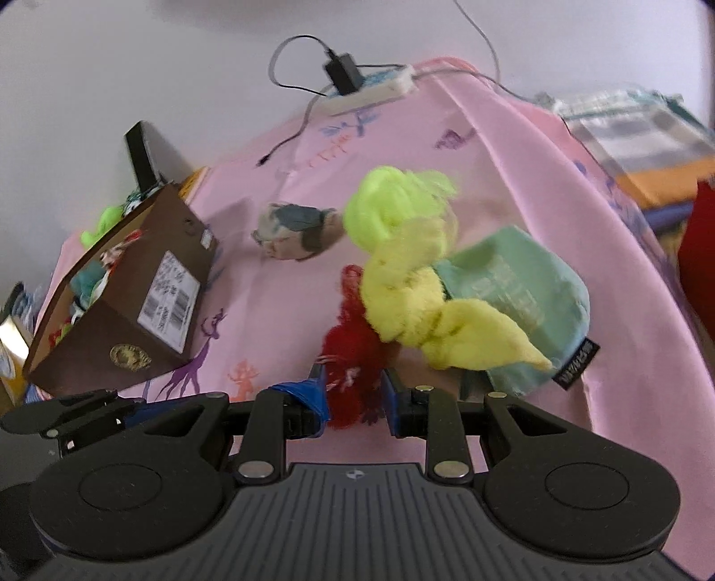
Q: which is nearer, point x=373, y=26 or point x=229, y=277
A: point x=229, y=277
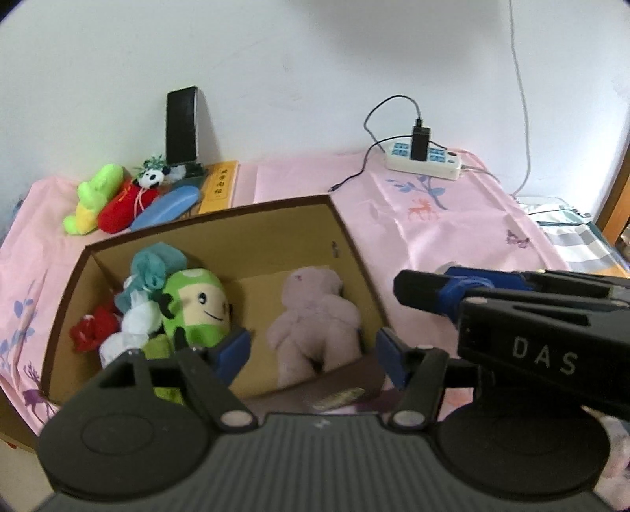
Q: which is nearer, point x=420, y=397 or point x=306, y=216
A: point x=420, y=397
